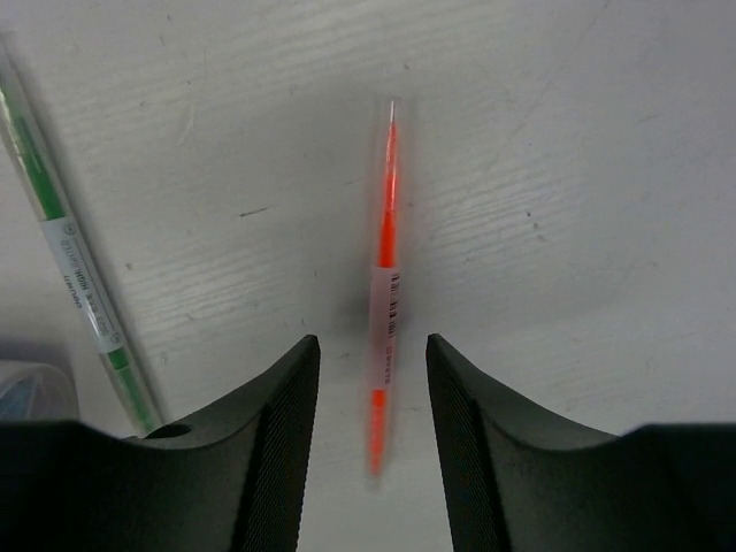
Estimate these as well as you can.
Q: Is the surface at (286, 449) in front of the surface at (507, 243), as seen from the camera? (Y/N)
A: Y
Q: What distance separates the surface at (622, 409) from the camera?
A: 18.8 centimeters, roughly.
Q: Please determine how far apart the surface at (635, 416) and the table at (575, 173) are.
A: That's roughly 11.0 centimeters.
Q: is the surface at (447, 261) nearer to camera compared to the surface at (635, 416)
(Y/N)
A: Y
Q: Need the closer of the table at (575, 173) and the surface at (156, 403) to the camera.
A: the table at (575, 173)
